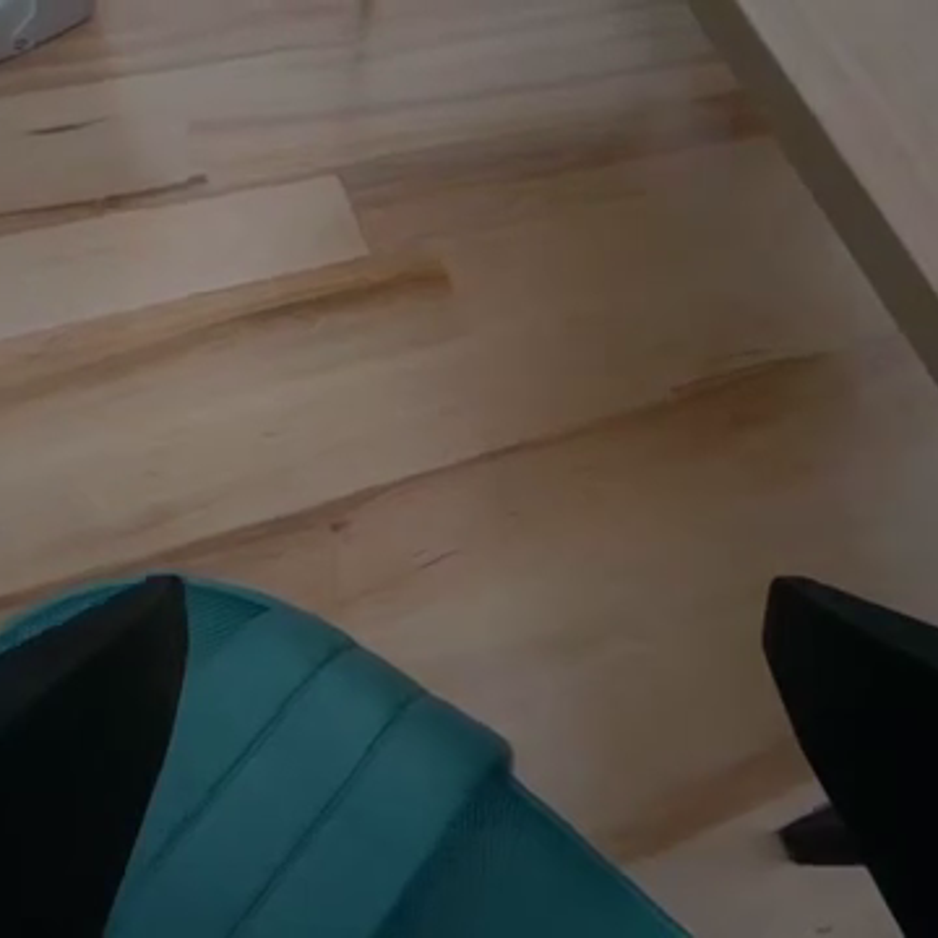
Where's the teal slide at (347, 822) relative to you, gripper frame, all three ways? Give it in centimeters. Positive means right and down and forward. -2.3, +8.5, +5.8
